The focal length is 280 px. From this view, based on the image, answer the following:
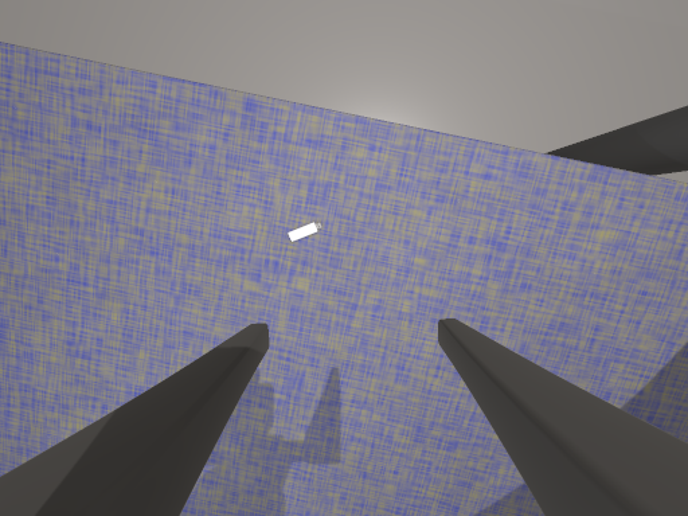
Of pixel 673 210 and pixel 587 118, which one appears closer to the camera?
pixel 673 210

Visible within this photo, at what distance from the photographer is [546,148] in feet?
3.89

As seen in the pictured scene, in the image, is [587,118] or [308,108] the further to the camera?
[587,118]

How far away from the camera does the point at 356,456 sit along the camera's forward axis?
1.421 feet

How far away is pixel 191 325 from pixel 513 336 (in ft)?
1.51

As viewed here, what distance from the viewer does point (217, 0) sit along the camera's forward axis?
1156mm

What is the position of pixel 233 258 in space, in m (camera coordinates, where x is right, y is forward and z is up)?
(-0.155, 0.396, -0.001)

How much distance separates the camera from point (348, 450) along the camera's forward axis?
1.418 feet

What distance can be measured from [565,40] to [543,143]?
390 mm

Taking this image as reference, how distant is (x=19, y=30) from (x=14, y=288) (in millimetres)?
1571

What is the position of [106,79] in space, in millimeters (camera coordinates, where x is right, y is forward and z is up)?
(-309, 368, 232)

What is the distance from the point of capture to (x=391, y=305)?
15.59 inches

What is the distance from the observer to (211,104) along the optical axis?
1.203ft

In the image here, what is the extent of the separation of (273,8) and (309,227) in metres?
1.27

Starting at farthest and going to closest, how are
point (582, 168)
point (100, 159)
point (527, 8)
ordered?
point (527, 8) > point (100, 159) > point (582, 168)

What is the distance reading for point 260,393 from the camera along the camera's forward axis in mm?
424

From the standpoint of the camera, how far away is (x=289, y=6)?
3.765ft
